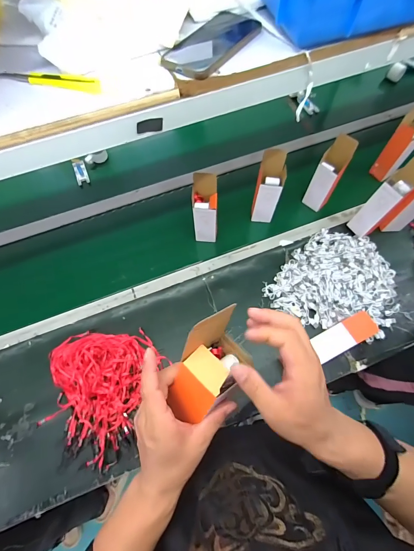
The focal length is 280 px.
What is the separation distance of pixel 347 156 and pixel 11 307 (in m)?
1.15

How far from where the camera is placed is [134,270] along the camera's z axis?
1035 mm

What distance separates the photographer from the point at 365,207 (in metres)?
0.84

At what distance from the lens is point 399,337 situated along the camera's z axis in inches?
30.73

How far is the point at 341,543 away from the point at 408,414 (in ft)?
4.54

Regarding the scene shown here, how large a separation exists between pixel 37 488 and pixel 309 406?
0.72m

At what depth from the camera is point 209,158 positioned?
1246mm

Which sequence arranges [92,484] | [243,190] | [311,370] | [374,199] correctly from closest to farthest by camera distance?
[311,370] → [92,484] → [374,199] → [243,190]

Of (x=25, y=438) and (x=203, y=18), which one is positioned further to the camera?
(x=25, y=438)

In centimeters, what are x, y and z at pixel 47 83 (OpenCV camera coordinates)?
(-21.5, -25.9, 38.2)

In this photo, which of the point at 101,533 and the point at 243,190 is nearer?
the point at 101,533

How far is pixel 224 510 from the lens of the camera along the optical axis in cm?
30.2

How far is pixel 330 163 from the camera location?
80.2 centimetres

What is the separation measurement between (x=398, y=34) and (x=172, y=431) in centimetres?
64.4

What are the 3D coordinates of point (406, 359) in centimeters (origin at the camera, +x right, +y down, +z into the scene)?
(52.8, 22.2, 75.0)

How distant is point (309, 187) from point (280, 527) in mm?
860

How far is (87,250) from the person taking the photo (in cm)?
101.0

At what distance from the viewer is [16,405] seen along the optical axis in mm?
744

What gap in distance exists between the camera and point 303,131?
1156 mm

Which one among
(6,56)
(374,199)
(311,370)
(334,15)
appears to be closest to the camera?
(311,370)

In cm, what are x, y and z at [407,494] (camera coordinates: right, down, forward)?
(23.8, 26.1, 33.7)

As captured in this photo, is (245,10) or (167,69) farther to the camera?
(245,10)

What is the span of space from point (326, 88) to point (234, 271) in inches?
46.90
